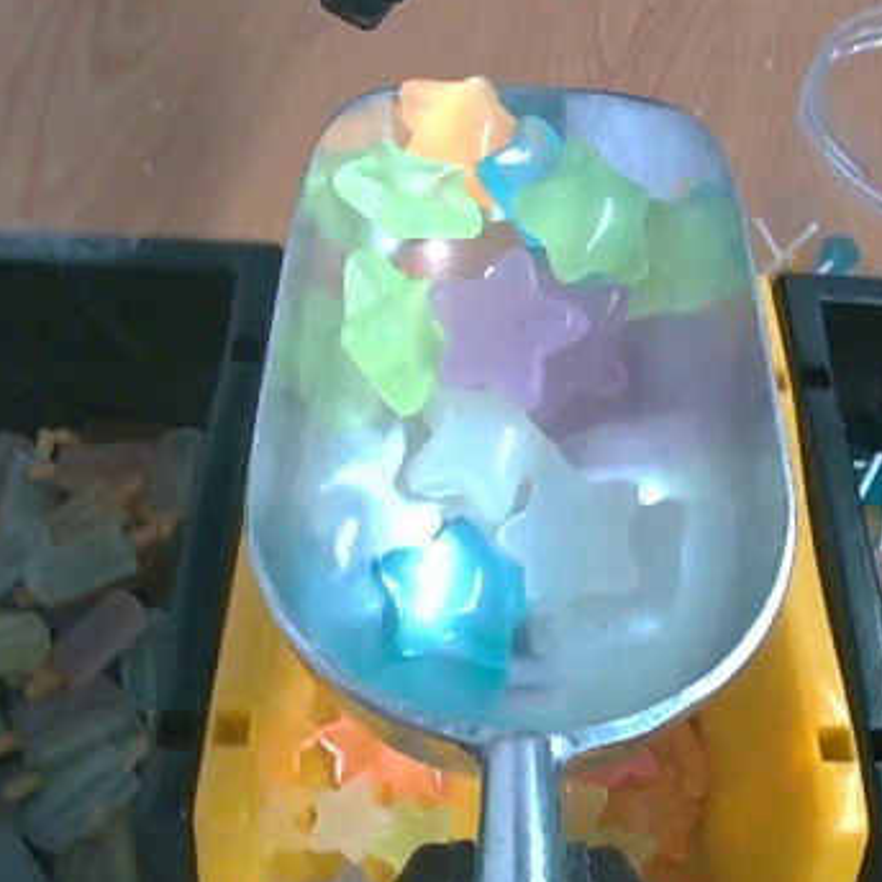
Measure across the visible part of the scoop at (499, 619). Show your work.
Physical size ≈ 5.0 cm
Edge pixels: (265, 590), (750, 651)
Apparent size = √((750 - 265)² + (651 - 590)²) = 489 px
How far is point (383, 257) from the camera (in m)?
0.131
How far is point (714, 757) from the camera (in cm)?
24.2
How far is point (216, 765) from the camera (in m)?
0.179
